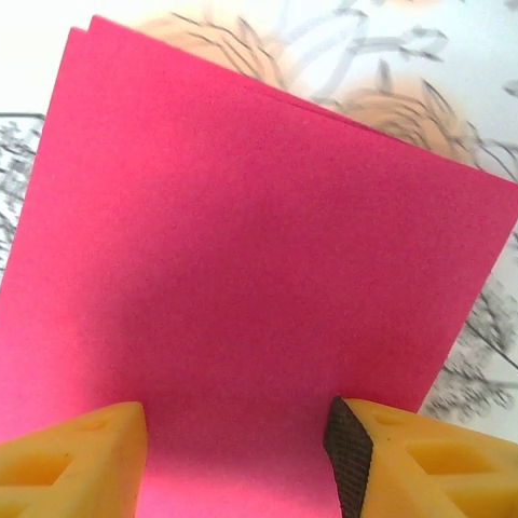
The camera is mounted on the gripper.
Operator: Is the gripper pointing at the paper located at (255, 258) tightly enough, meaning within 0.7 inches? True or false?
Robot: false
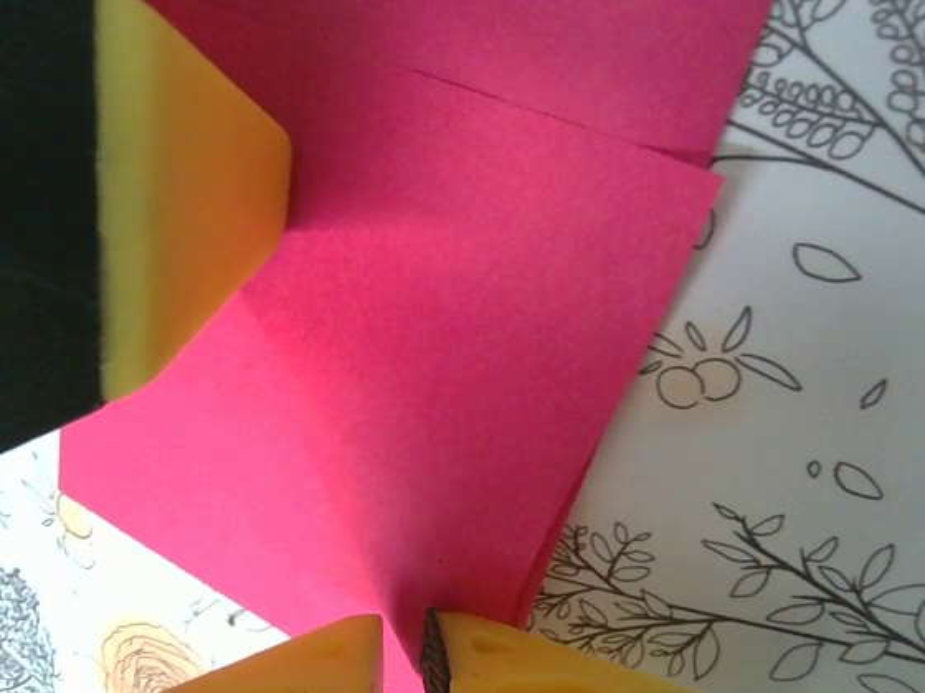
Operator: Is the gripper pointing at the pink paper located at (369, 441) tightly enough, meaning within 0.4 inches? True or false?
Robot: false
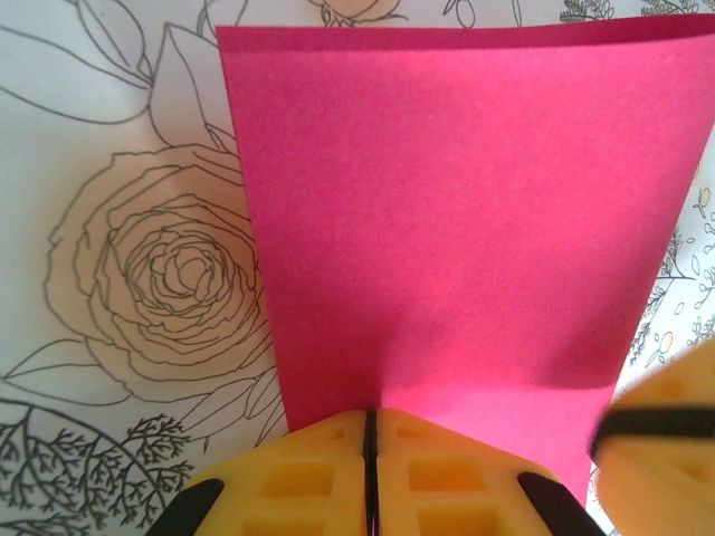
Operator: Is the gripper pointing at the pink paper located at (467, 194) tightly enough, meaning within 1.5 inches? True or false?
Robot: false
